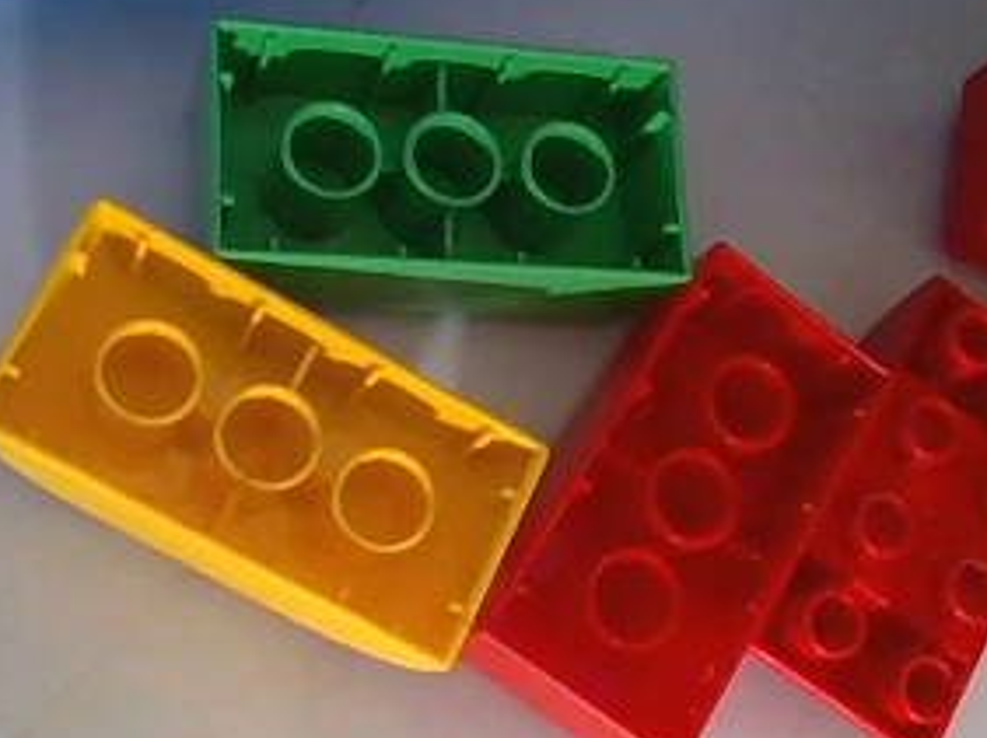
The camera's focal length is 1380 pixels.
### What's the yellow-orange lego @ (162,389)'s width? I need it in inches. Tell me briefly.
The yellow-orange lego @ (162,389) is approximately 1.3 inches in width.

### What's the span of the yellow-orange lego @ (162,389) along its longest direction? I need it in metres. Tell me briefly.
The longest measurement of the yellow-orange lego @ (162,389) is around 0.063 metres.

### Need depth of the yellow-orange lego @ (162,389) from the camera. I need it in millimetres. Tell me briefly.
The distance between the lens and the yellow-orange lego @ (162,389) is 163 millimetres.

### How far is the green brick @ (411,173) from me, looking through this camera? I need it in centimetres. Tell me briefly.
Along the camera's viewing axis, the green brick @ (411,173) is 17.5 centimetres out.

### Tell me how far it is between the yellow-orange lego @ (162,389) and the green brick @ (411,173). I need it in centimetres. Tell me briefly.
The distance from the yellow-orange lego @ (162,389) to the green brick @ (411,173) is 4.3 centimetres.

